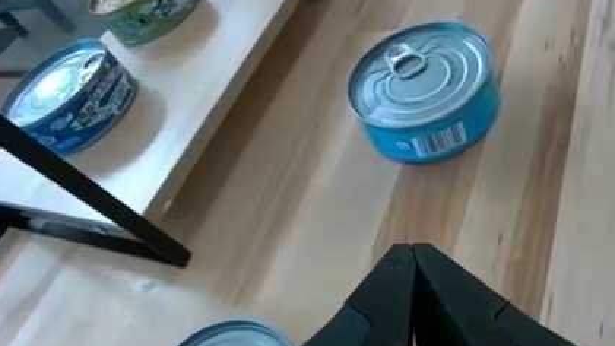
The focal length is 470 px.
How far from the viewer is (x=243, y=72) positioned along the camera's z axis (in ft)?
1.079

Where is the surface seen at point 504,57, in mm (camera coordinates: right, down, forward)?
(124, -73, 285)

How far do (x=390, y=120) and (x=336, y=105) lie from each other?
81 mm

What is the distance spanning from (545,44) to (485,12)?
0.059 metres

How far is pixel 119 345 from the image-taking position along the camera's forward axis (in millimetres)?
284

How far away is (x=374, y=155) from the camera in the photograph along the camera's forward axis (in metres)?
0.284

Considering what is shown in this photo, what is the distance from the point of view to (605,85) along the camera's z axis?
239 millimetres

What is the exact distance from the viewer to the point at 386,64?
0.917 feet

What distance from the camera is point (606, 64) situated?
0.810 feet

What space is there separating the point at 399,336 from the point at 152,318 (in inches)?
9.91

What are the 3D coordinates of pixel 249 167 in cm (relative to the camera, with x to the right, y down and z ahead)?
(-3.8, -0.4, 32.8)

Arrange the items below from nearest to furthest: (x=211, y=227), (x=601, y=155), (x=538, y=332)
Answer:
1. (x=538, y=332)
2. (x=601, y=155)
3. (x=211, y=227)

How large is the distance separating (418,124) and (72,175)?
16.9 centimetres

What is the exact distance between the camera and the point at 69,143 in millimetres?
340

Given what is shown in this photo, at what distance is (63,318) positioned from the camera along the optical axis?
0.318 meters

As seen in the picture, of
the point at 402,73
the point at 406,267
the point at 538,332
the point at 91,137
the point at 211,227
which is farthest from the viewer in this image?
the point at 91,137

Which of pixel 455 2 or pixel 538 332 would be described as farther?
pixel 455 2

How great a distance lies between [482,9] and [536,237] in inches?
7.36

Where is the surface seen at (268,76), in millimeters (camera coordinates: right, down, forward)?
(-30, -76, 386)

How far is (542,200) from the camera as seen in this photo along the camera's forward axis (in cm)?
21.7

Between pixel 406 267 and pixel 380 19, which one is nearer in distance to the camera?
pixel 406 267

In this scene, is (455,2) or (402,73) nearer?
(402,73)

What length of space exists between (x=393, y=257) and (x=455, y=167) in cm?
17.2
